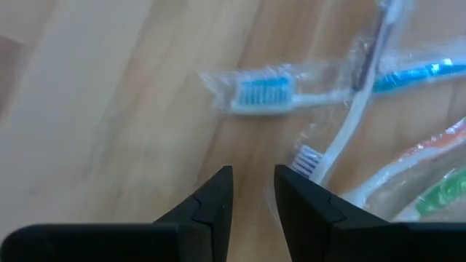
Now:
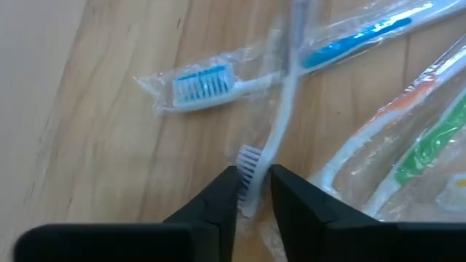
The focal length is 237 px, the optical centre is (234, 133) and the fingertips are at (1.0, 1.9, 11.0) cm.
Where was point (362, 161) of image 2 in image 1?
[393, 188]
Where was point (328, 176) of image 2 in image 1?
[361, 194]
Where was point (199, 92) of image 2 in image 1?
[259, 98]
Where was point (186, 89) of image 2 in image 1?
[247, 94]
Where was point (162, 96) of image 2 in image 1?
[222, 96]
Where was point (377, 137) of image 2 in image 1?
[411, 168]
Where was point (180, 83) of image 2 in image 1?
[244, 86]
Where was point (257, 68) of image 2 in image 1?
[320, 84]
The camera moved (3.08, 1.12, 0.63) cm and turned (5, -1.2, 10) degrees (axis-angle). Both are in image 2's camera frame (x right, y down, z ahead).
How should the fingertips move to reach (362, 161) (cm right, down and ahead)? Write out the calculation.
In image 1: (393, 188)
Lens distortion: small
With the camera's turn undone = (393, 188) rotated by (-5, 1.2, -10) degrees = (413, 181)
Shift in x = 413 - 362 = 51 px
Pixels from centre = 413 - 234 = 179 px
Depth = (focal length · move right - pixels from centre · move ahead) / shift = (237 · 3.08 - 179 · 0.63) / 51 = (729.96 - 112.77) / 51 = 617.19 / 51 = 12.1 cm
Right of the camera = (x - centre x) · depth / focal length = (362 - 234) · 12.1 / 237 = 6.5 cm
Down from the camera = (y - centre y) · depth / focal length = (161 - 133) · 12.1 / 237 = 1.4 cm
Offset = (right, down, depth) - fingertips = (6.5, 1.4, 12.1) - (1.0, 1.9, 11.0) = (5.5, -0.5, 1.1) cm
Between the fingers? no
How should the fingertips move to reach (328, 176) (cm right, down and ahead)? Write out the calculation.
In image 1: (361, 194)
Lens distortion: small
With the camera's turn undone = (361, 194) rotated by (-5, 1.2, -10) degrees = (381, 193)
Shift in x = 381 - 328 = 53 px
Pixels from centre = 381 - 234 = 147 px
Depth = (focal length · move right - pixels from centre · move ahead) / shift = (237 · 3.08 - 147 · 0.63) / 53 = (729.96 - 92.61) / 53 = 637.35 / 53 = 12.0 cm
Right of the camera = (x - centre x) · depth / focal length = (328 - 234) · 12.0 / 237 = 4.8 cm
Down from the camera = (y - centre y) · depth / focal length = (176 - 133) · 12.0 / 237 = 2.2 cm
Offset = (right, down, depth) - fingertips = (4.8, 2.2, 12.0) - (1.0, 1.9, 11.0) = (3.8, 0.3, 1.0) cm
Between the fingers? maybe
